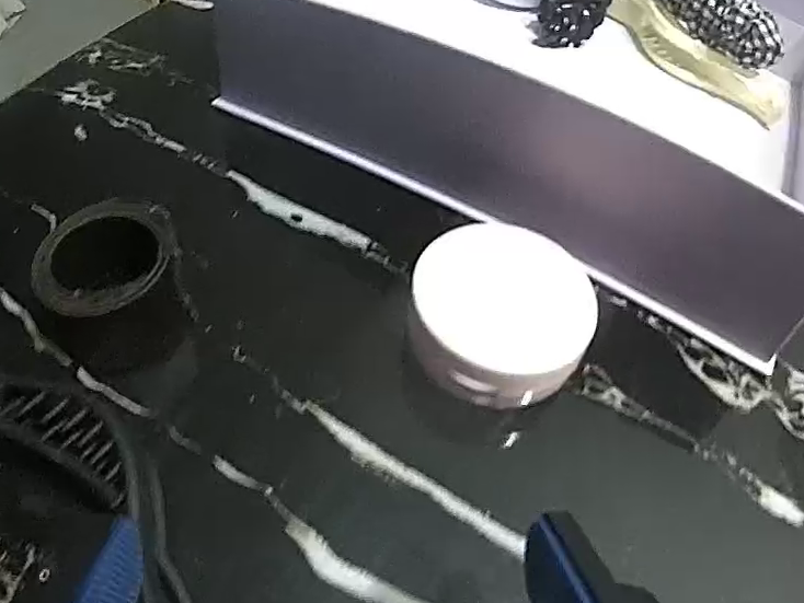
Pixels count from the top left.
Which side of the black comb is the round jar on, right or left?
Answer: right
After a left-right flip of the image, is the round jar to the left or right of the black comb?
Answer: left
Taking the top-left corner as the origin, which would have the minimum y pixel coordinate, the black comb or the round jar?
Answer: the round jar
